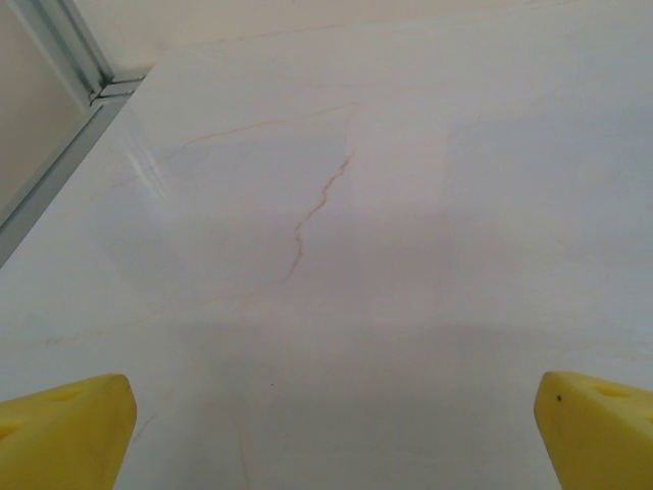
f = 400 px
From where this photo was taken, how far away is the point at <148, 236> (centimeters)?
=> 23.8 cm
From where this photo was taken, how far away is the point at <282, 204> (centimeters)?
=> 23.9 cm
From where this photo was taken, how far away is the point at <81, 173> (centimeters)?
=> 29.7 cm
